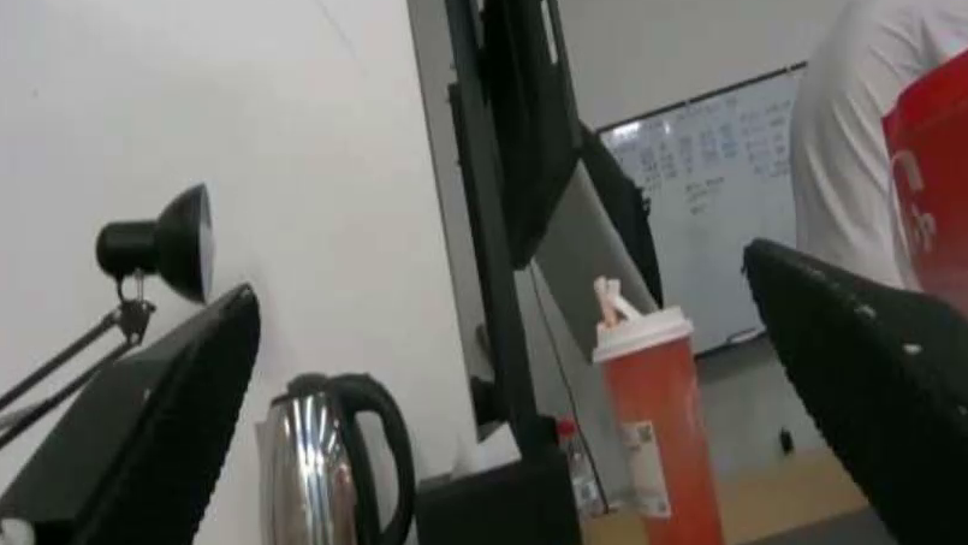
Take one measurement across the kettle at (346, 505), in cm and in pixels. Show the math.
True size ≈ 19.9 cm
Opposite edges: (262, 508), (414, 503)
Apparent size = √((414 − 262)² + (508 − 503)²) = 152 px
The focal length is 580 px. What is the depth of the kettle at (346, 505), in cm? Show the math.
Distance = focal length × true size / apparent size = 580 × 19.9 / 152 = 75.9 cm
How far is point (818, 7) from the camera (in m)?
2.86
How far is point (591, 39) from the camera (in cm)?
288.1
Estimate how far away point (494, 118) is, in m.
1.18
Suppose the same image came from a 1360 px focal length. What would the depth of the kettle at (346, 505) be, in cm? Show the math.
Distance = focal length × true size / apparent size = 1360 × 19.9 / 152 = 178.1 cm
